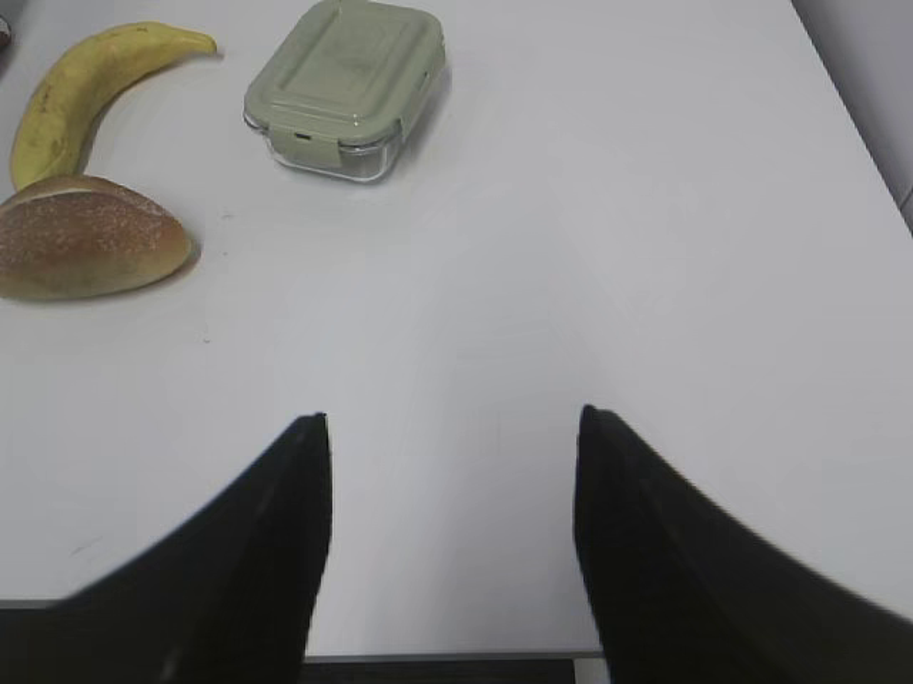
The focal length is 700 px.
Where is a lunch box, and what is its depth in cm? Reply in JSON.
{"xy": [345, 86], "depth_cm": 43.8}
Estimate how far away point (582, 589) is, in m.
0.320
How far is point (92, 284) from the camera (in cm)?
38.9
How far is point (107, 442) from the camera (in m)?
0.363
